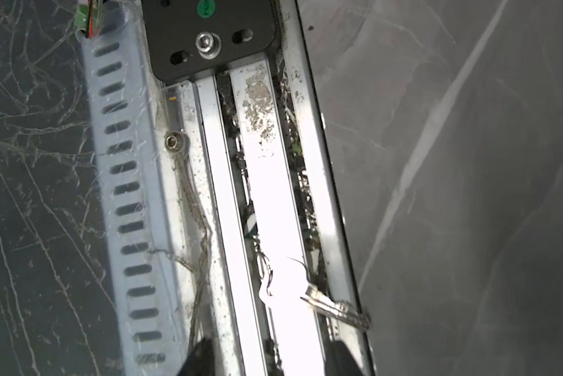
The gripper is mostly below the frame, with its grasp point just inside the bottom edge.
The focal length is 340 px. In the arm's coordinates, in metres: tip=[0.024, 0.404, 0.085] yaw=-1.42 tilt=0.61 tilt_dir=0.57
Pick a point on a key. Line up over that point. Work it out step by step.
Key: pixel (336, 307)
Going straight down, the gripper lands at: (306, 288)
Offset right in the picture ≈ 0.014 m
Offset up in the picture ≈ -0.007 m
Picture right, in the arm's axes = (cos(yaw), sin(yaw)) = (cos(-1.42), sin(-1.42)) = (0.150, -0.989)
Picture up, in the arm's axes = (-sin(yaw), cos(yaw)) = (0.989, 0.150)
Move = offset right × picture right + offset up × picture up = 0.014 × (0.150, -0.989) + (-0.007) × (0.989, 0.150) = (-0.005, -0.015) m
New position = tip + move = (0.024, 0.404) + (-0.005, -0.015) = (0.019, 0.389) m
Distance to move = √((-0.005)² + (-0.015)²) = 0.016 m
Lined up before the move (within 0.02 m)? 0.016 < 0.02, so yes
